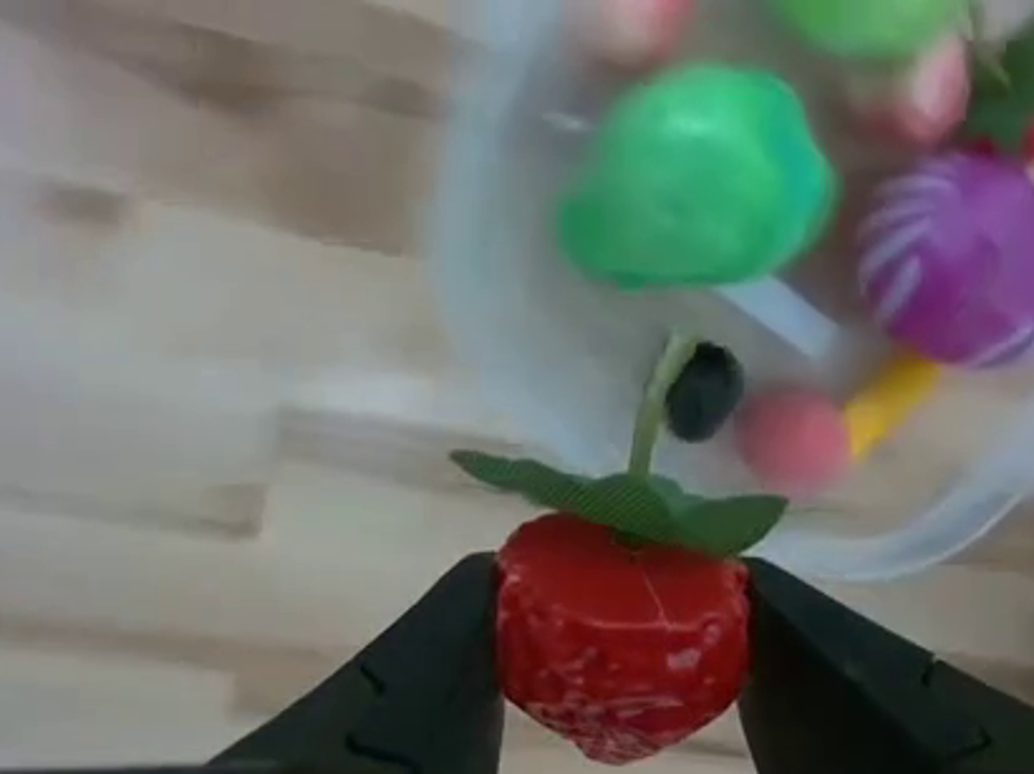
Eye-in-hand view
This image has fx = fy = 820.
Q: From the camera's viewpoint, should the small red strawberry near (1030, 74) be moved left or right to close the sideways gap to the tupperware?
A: Left
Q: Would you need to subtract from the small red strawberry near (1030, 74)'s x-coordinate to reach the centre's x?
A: Yes
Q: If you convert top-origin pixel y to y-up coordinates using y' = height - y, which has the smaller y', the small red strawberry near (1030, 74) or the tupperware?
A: The tupperware
